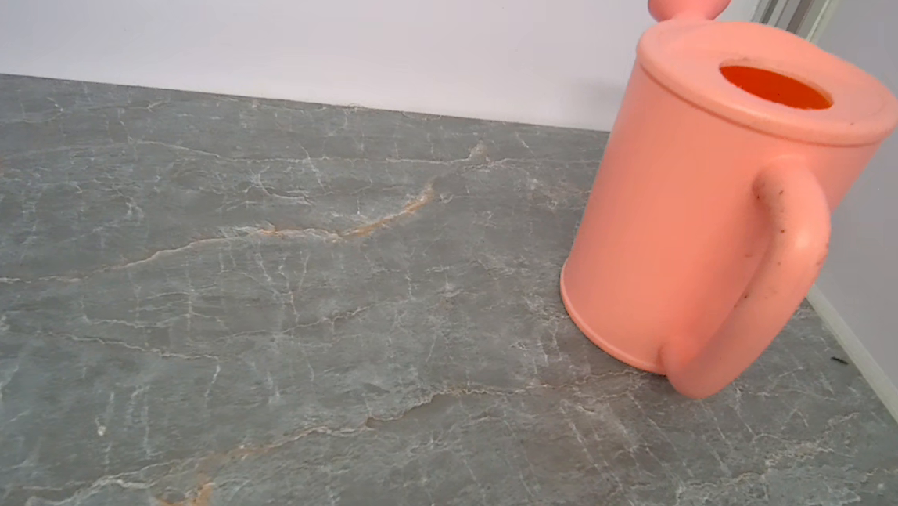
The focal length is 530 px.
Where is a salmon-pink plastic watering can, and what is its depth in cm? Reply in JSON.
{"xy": [754, 124], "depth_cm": 17.4}
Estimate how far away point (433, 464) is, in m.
0.20
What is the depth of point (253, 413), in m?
0.21
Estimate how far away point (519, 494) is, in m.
0.20
